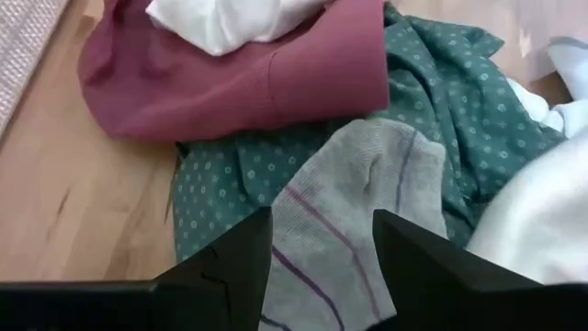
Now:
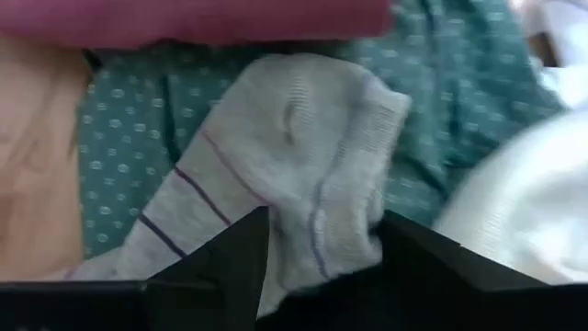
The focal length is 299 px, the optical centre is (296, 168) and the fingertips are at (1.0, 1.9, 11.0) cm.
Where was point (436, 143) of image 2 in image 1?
[455, 182]
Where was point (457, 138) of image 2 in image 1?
[473, 175]
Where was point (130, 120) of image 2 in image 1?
[212, 187]
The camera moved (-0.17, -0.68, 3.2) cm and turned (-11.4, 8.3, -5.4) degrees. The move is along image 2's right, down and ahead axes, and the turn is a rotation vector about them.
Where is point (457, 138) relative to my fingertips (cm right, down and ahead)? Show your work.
Match in image 1: (473, 175)
Lens distortion: small
With the camera's turn undone = (473, 175) rotated by (11.4, -8.3, 5.4) degrees = (421, 130)
Parallax in x = 421 − 457 = -36 px
Pixels from centre = 421 − 296 = 125 px
Depth = (focal length × move right − pixels from centre × move ahead) / parallax = (299 × (-0.17) − 125 × 3.2) / (-36) = (-50.83 − 400) / (-36) = -450.83 / (-36) = 12.5 cm
Right of the camera = (x − centre x) × depth / focal length = (457 − 296) × 12.5 / 299 = 6.7 cm
Down from the camera = (y − centre y) × depth / focal length = (138 − 168) × 12.5 / 299 = -1.3 cm
Offset = (right, down, depth) − fingertips = (6.7, -1.3, 12.5) − (1.0, 1.9, 11.0) = (5.7, -3.2, 1.5) cm
Is that point where the fingertips would close? no
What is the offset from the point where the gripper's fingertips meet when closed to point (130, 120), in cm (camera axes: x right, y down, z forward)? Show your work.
Match in image 1: (212, 187)
Lens distortion: small
With the camera's turn undone = (212, 187) rotated by (11.4, -8.3, 5.4) degrees = (163, 116)
Parallax in x = 163 − 130 = 33 px
Pixels from centre = 163 − 296 = -133 px
Depth = (focal length × move right − pixels from centre × move ahead) / parallax = (299 × (-0.17) − (-133) × 3.2) / 33 = (-50.83 − (-425.6)) / 33 = 374.77 / 33 = 11.4 cm
Right of the camera = (x − centre x) × depth / focal length = (130 − 296) × 11.4 / 299 = -6.3 cm
Down from the camera = (y − centre y) × depth / focal length = (120 − 168) × 11.4 / 299 = -1.8 cm
Offset = (right, down, depth) − fingertips = (-6.3, -1.8, 11.4) − (1.0, 1.9, 11.0) = (-7.3, -3.7, 0.4) cm
Is that point where the fingertips would close? no
